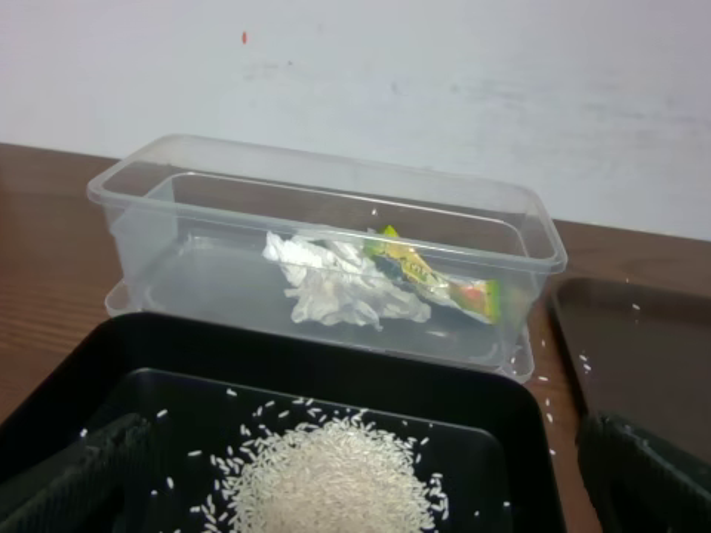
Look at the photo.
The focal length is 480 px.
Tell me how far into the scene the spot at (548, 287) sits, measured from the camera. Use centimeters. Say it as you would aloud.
forty-six centimetres
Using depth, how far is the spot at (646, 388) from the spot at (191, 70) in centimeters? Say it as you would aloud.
fifty-seven centimetres
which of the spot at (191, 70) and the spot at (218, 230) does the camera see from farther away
the spot at (191, 70)
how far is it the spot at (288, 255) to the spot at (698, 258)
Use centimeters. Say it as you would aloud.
fifty centimetres
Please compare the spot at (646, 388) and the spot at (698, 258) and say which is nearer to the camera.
the spot at (646, 388)
